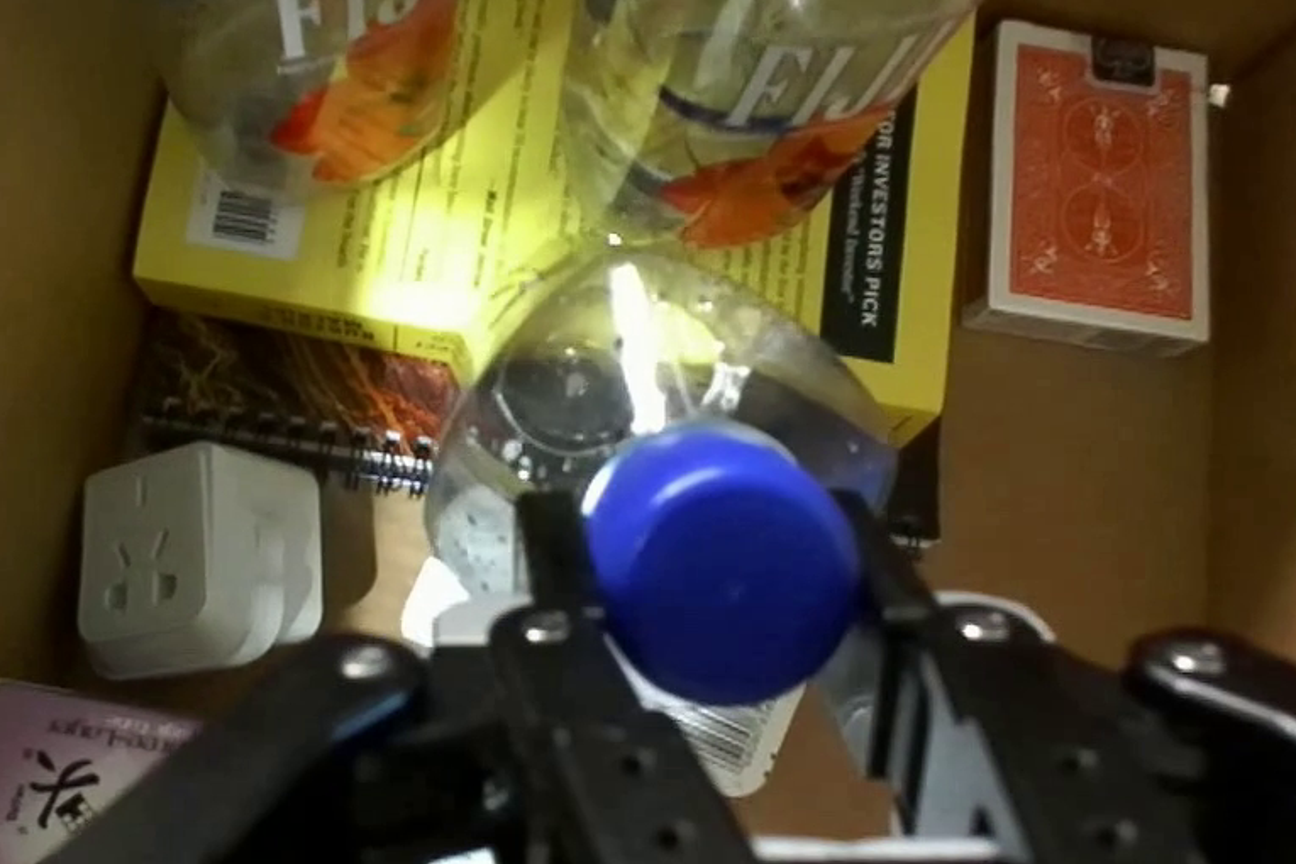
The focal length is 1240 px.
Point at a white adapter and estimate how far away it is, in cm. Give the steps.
Location: (199, 559)
Endpoints: (80, 562), (321, 557)
Span in pixels = sqrt((321 - 80)^2 + (562 - 557)^2) = 241 px
Physical span: about 5.6 cm
Depth = focal length * physical span / span in pixels = 1240 * 5.6 / 241 = 28.8 cm
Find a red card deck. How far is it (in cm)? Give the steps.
Location: (1098, 188)
Endpoints: (989, 177), (1208, 197)
Span in pixels = sqrt((1208 - 989)^2 + (197 - 177)^2) = 220 px
Physical span: about 6.4 cm
Depth = focal length * physical span / span in pixels = 1240 * 6.4 / 220 = 36.1 cm
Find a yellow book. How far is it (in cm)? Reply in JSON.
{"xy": [402, 253], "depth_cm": 30.9}
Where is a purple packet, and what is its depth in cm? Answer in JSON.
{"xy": [44, 795], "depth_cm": 25.7}
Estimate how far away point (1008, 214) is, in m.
0.343
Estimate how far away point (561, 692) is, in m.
0.116
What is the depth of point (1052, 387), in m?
0.347
